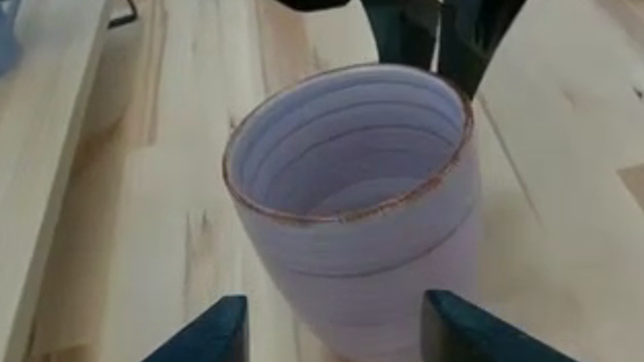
- distance camera to the spot at (x=352, y=122): 0.266 metres
- distance camera to the spot at (x=155, y=227): 0.371 metres
- distance camera to the spot at (x=632, y=245): 0.297 metres
- distance camera to the spot at (x=85, y=338): 0.322 metres
- distance camera to the spot at (x=198, y=237): 0.358 metres
- distance camera to the spot at (x=21, y=229): 0.323 metres
- line length the spot at (x=21, y=229) to the spot at (x=492, y=254): 0.229 metres
- the spot at (x=492, y=254) depth value: 0.310 metres
